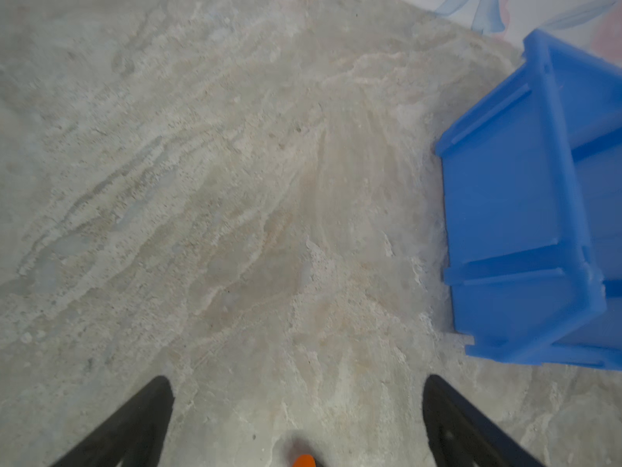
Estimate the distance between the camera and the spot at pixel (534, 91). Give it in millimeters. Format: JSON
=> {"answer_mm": 207}
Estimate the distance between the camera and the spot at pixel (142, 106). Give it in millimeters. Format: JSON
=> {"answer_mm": 217}
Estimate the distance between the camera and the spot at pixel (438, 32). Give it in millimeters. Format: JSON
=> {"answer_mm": 367}
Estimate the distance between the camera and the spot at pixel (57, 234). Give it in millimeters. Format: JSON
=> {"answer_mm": 177}
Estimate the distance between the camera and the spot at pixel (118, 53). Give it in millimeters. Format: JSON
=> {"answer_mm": 222}
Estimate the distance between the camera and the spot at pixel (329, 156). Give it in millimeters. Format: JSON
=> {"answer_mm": 264}
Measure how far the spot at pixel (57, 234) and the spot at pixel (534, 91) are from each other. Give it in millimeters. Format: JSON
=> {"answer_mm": 364}
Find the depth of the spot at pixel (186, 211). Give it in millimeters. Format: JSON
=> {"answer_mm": 208}
